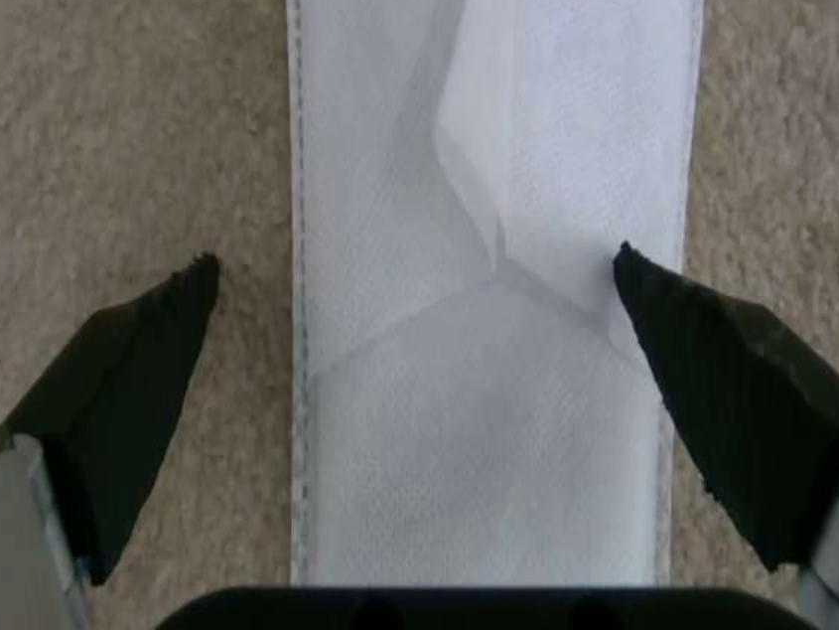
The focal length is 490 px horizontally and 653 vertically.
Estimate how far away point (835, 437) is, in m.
0.070
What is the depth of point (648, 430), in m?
0.127
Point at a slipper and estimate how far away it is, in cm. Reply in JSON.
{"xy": [491, 262], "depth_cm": 12.5}
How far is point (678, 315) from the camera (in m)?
0.101
